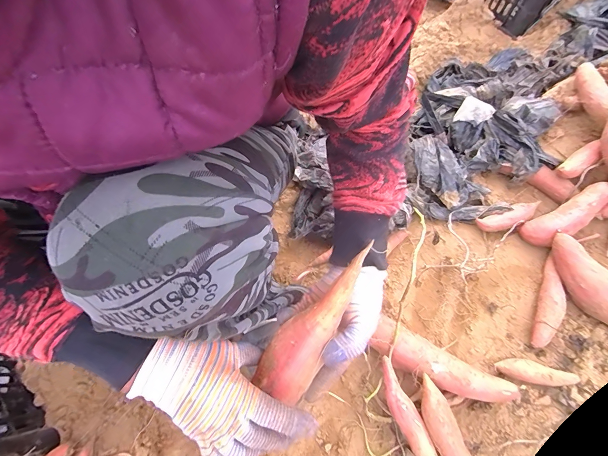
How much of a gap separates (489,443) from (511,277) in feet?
0.909

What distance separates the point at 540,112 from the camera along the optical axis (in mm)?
725

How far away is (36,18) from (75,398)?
2.099ft

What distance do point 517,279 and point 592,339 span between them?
0.134m

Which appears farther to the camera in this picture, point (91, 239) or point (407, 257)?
point (407, 257)

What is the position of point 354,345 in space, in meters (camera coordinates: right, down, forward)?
(0.049, 0.115, 0.309)

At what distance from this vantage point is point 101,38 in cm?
11.4

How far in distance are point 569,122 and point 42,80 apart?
963 millimetres

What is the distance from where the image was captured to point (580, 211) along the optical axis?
0.578m

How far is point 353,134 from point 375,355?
37.3 cm

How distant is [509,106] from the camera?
0.778 m

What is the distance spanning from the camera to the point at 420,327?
1.818 feet

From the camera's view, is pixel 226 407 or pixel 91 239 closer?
pixel 91 239

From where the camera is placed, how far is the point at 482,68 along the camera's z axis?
31.87 inches

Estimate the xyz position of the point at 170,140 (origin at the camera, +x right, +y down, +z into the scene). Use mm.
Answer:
(-63, -41, 148)

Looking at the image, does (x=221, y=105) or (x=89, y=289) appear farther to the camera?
(x=89, y=289)

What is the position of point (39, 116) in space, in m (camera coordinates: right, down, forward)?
(-0.101, -0.043, 0.120)

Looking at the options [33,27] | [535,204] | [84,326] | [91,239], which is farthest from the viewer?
[535,204]

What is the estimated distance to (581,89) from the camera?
2.282ft

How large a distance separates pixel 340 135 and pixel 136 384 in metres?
0.307

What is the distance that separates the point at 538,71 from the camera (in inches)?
32.78

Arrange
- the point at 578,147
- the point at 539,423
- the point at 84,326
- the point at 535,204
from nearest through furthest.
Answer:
the point at 84,326 < the point at 539,423 < the point at 535,204 < the point at 578,147

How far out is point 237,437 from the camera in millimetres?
281
